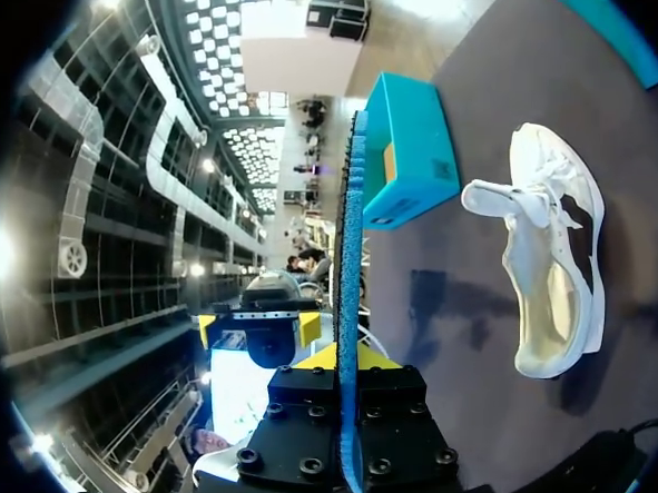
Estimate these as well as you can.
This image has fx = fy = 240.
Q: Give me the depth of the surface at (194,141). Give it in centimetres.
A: 571.0
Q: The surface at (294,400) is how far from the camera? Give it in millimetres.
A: 68
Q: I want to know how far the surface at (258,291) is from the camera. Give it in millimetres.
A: 315
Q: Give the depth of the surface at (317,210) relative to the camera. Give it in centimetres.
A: 689.5
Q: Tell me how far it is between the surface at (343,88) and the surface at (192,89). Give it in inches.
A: 169.8
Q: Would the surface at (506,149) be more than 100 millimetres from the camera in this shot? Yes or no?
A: yes
